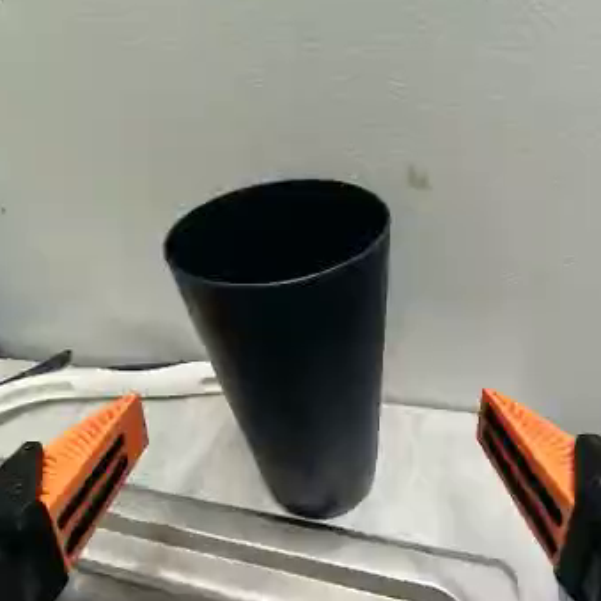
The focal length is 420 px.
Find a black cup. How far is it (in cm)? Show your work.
Location: (280, 263)
Endpoints: (266, 480), (280, 181)
Size in the image = sqrt((280 - 266)^2 + (480 - 181)^2) = 299 px
Actual size: about 15.5 cm
Distance = focal length * actual size / size in the image = 420 * 15.5 / 299 = 21.8 cm
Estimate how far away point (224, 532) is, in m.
0.24
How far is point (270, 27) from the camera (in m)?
0.18
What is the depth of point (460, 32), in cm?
16.7
